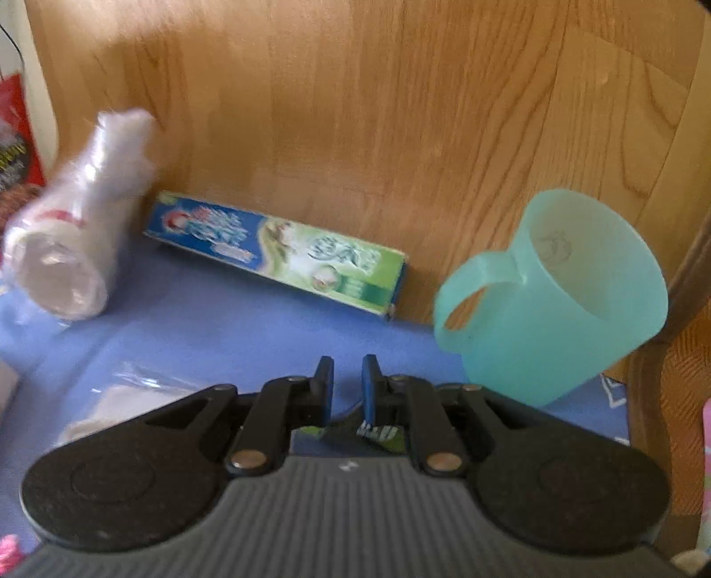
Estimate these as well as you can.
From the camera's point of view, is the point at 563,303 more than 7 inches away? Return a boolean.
false
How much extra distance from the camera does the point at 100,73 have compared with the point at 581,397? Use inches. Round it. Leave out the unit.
2
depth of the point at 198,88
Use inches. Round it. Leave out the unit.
8
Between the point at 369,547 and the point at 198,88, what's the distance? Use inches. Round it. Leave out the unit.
11
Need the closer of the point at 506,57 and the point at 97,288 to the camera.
point at 506,57
